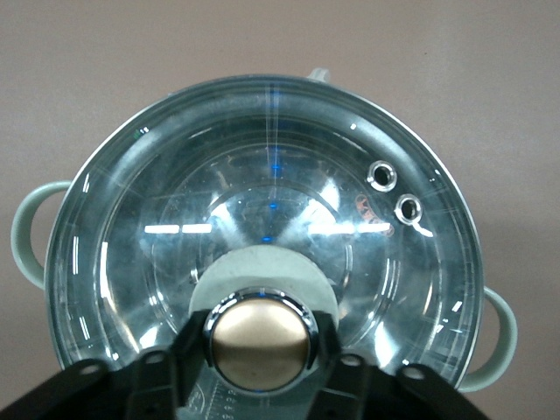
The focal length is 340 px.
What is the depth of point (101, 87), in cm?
30.7
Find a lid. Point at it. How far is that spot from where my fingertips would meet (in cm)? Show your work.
Where the fingertips would meet: pixel (261, 342), depth ≈ 16.4 cm
Lid: pixel (290, 164), depth ≈ 19.8 cm
Ahead = object depth − fingertip depth = 19.8 − 16.4 = 3.4 cm
Right of the fingertips ≈ 1.5 cm
Down from the fingertips ≈ -9.1 cm
Distance = √(ahead² + right² + down²) = √(3.4² + 1.5² + (-9.1)²) = 9.8 cm
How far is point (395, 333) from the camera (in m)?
0.198
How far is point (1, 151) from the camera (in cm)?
31.2
